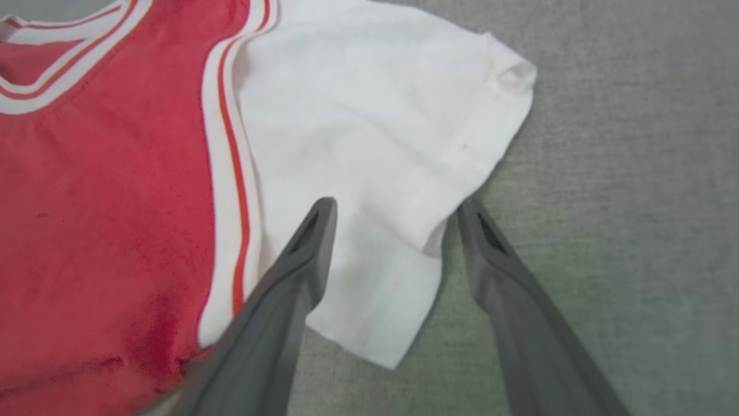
point (383, 297) range from camera	11.4 centimeters
depth to point (177, 345)	12.7 centimeters
true distance point (150, 410) to point (43, 189)	11.3 centimeters
point (161, 99) distance from lens	15.2 centimeters
foreground pick, point (95, 56) vs point (448, 400)	point (448, 400)
